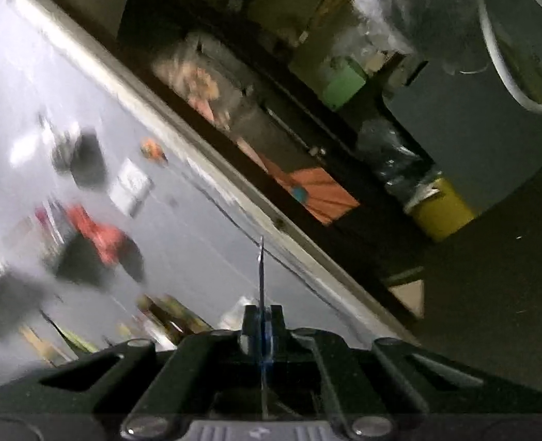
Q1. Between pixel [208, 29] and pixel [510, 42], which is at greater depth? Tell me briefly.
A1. Out of pixel [208, 29] and pixel [510, 42], the one further from the camera is pixel [208, 29].

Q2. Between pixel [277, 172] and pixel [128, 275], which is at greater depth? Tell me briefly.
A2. Out of pixel [277, 172] and pixel [128, 275], the one further from the camera is pixel [277, 172].

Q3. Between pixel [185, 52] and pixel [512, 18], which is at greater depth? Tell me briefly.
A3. Out of pixel [185, 52] and pixel [512, 18], the one further from the camera is pixel [185, 52].

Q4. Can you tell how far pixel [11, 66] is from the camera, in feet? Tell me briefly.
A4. Pixel [11, 66] sits 3.2 ft from the camera.

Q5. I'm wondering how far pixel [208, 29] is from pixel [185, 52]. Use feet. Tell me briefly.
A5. The actual distance between pixel [185, 52] and pixel [208, 29] is close to 0.5 ft.

